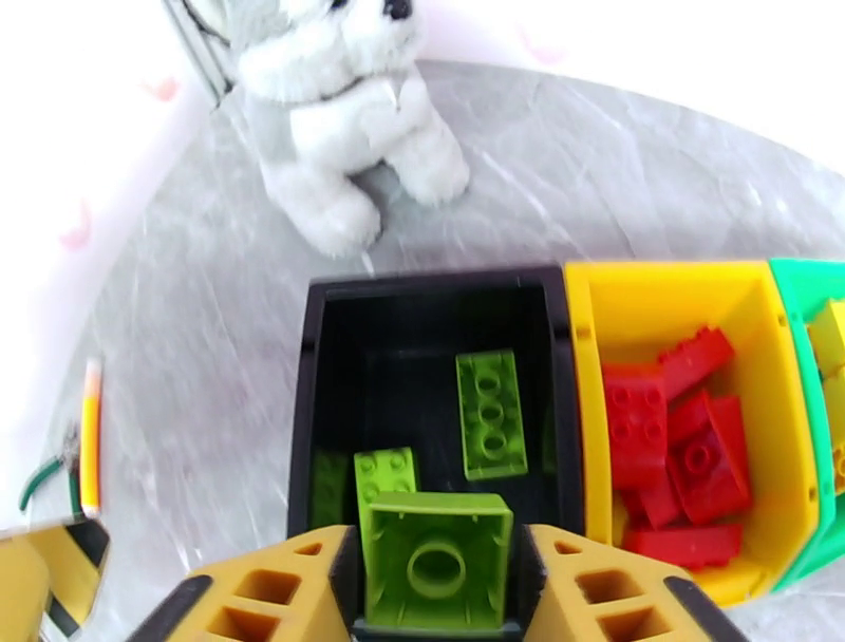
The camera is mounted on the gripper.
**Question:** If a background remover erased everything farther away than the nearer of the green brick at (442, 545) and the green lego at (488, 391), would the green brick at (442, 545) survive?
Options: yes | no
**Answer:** yes

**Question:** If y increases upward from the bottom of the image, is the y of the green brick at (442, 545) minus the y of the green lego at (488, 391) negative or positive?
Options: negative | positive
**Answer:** negative

